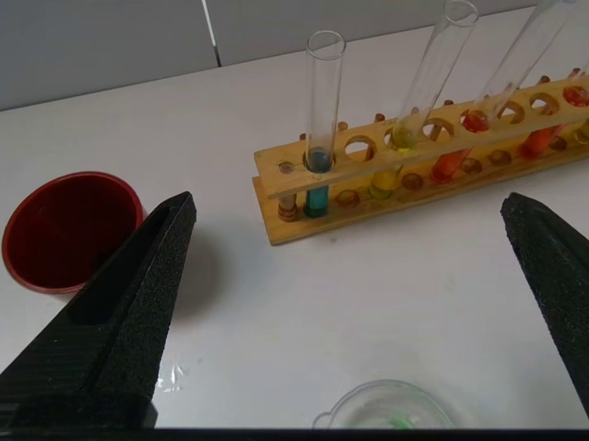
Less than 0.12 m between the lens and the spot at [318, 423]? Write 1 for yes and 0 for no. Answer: 0
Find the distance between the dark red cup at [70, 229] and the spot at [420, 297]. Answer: about 0.270 m
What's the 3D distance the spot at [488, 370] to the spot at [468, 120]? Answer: about 0.186 m
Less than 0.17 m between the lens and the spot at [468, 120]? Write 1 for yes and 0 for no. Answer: 0
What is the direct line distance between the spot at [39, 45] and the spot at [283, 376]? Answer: about 0.355 m
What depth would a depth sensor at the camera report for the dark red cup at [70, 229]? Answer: about 0.293 m
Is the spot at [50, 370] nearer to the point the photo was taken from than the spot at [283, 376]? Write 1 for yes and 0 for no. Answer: 1
